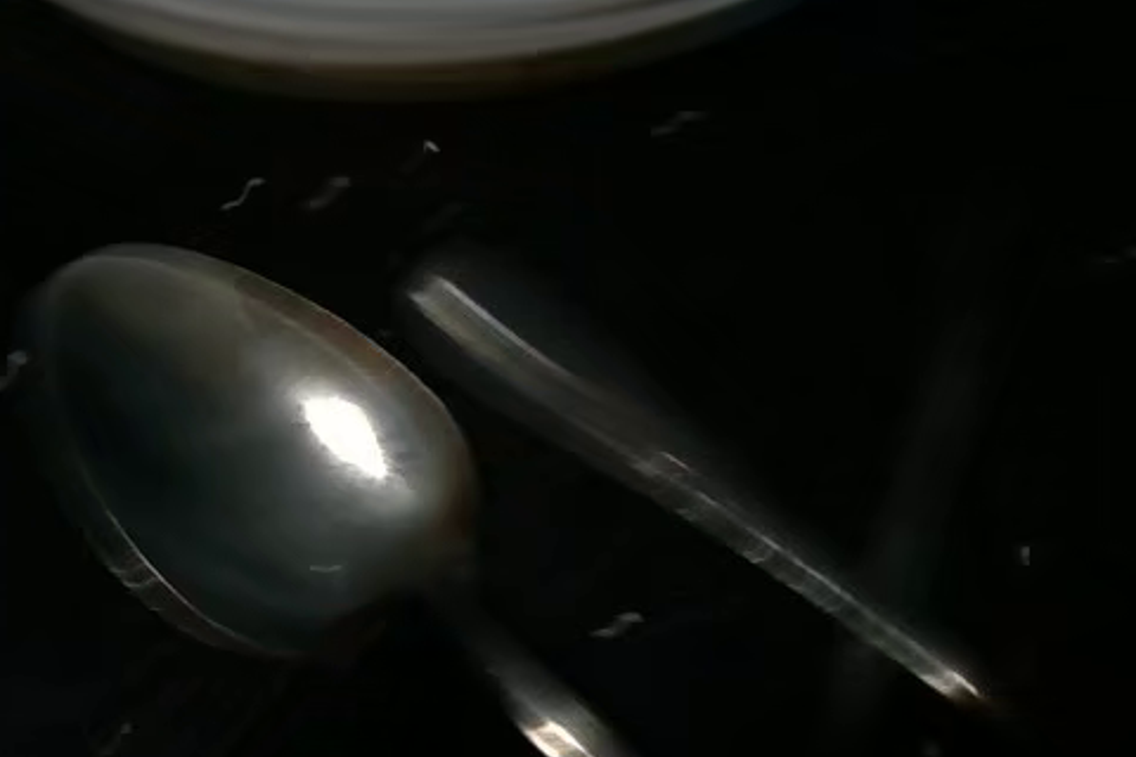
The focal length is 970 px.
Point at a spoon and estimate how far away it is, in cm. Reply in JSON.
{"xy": [169, 360], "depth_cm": 11.3}
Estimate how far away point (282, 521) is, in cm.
10.7
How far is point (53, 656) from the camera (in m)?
0.11
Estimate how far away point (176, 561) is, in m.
0.11
